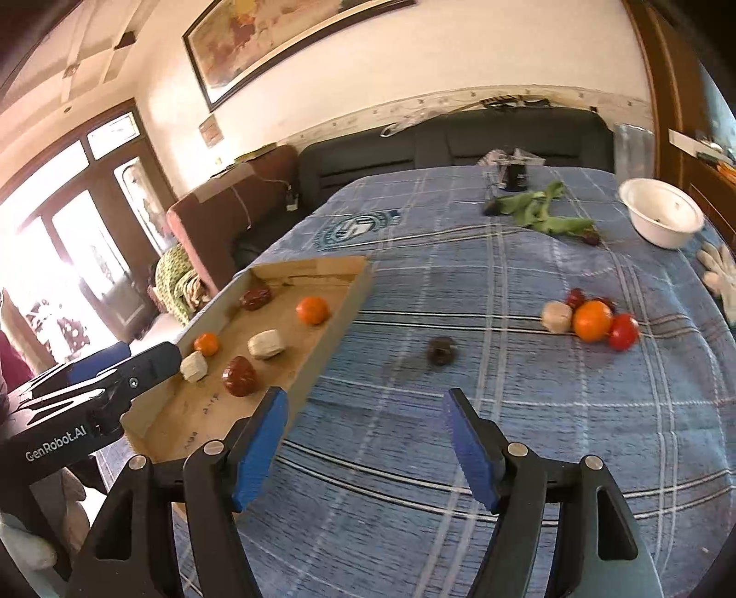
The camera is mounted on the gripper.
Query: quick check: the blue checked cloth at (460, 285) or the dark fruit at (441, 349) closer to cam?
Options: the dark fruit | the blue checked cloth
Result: the dark fruit
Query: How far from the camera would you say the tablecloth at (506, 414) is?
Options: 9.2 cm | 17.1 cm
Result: 17.1 cm
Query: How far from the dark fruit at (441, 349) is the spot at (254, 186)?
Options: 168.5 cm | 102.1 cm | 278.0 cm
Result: 168.5 cm
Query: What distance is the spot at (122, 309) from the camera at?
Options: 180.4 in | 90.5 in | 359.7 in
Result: 90.5 in
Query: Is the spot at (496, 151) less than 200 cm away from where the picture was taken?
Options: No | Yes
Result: Yes
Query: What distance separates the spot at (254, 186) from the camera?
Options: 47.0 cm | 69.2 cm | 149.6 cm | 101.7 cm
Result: 149.6 cm
